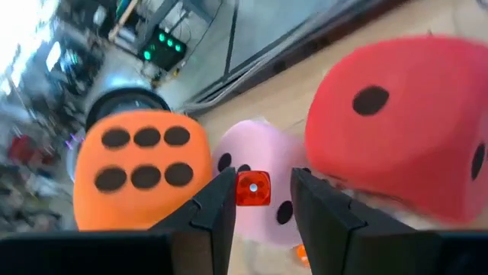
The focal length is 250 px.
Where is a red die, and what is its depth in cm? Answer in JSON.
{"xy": [404, 130], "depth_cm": 10.9}
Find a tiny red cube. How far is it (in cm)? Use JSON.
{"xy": [252, 188], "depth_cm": 10.2}
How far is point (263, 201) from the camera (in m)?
0.10
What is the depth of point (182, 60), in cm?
321.5
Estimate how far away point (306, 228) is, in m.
0.09
